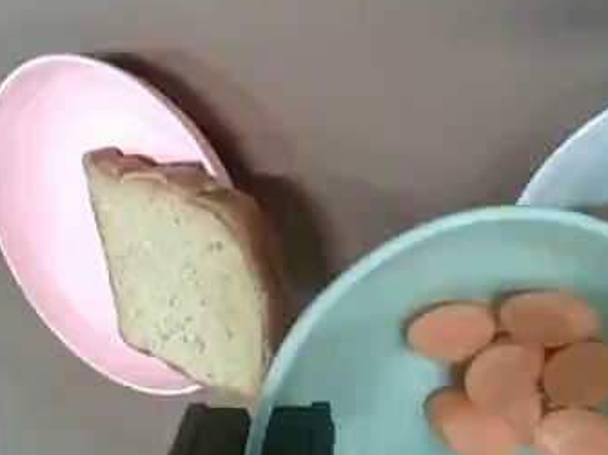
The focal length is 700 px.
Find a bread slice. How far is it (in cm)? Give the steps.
Location: (191, 256)
Edge pixels: (170, 165), (219, 388)
Apparent size = sqrt((219 - 170)**2 + (388 - 165)**2) = 228 px
True size ~ 11.1 cm
Distance from the camera = focal length * true size / apparent size = 700 * 11.1 / 228 = 34.1 cm
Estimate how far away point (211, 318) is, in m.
0.331
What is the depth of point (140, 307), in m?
0.380
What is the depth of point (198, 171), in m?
0.329
